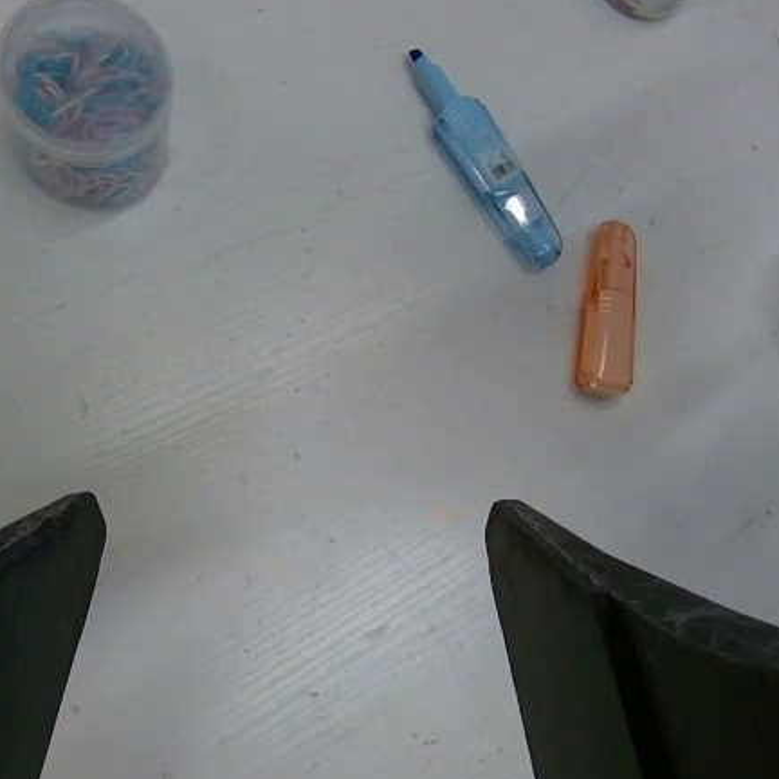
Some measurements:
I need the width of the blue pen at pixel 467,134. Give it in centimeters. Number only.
2.5
